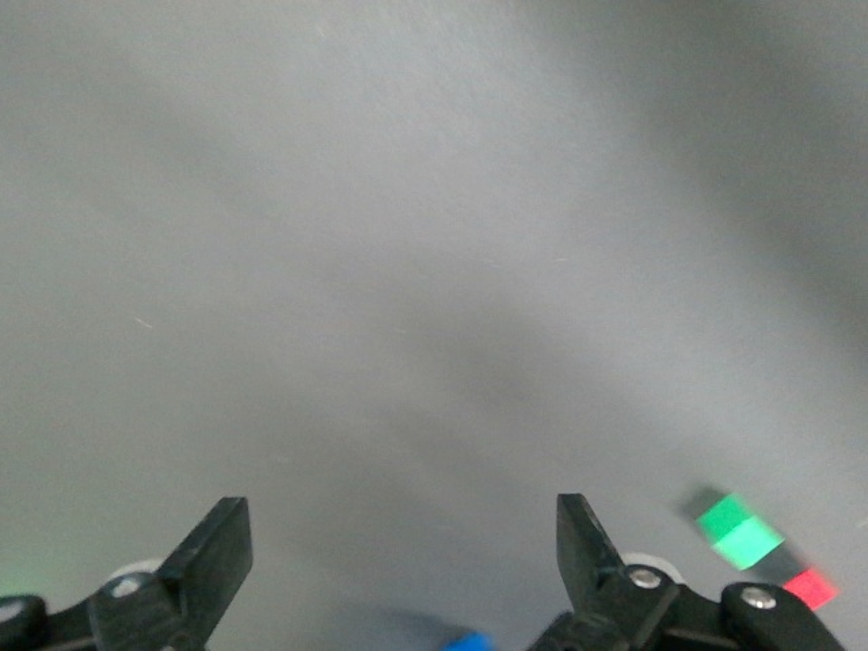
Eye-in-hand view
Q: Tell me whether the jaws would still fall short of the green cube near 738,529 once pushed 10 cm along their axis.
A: Yes.
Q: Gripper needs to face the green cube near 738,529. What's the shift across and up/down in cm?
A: 26.0 right, 12.6 down
